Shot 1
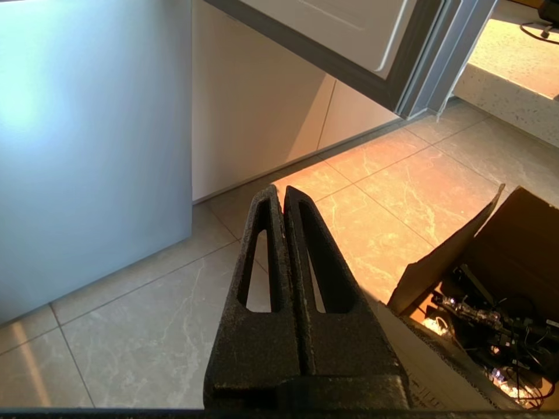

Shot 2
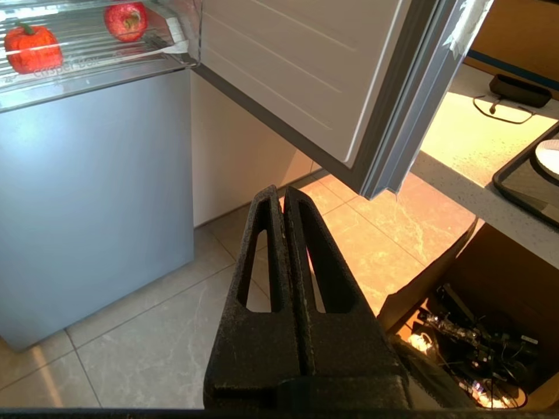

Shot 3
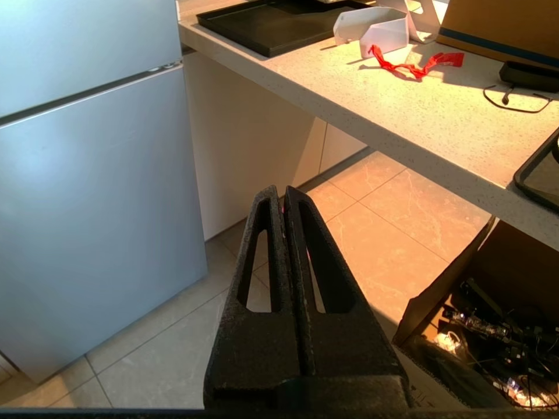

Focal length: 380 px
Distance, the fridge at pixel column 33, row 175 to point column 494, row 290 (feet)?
4.1 feet
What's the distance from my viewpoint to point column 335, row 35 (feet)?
2.4 feet
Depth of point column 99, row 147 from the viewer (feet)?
2.5 feet
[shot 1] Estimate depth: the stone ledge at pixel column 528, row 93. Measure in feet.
1.3 feet
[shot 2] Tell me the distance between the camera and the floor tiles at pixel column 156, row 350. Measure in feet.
3.6 feet
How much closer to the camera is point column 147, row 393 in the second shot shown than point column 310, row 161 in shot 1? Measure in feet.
2.1 feet
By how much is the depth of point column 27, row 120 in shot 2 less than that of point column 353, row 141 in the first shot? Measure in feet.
3.7 feet
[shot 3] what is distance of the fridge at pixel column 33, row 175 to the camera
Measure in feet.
2.3 feet
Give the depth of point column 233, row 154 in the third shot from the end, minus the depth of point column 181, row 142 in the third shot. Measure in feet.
1.1 feet
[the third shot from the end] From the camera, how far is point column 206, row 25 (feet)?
2.9 feet
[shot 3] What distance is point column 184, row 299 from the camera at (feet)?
4.1 feet
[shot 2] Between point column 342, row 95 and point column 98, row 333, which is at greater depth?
point column 98, row 333
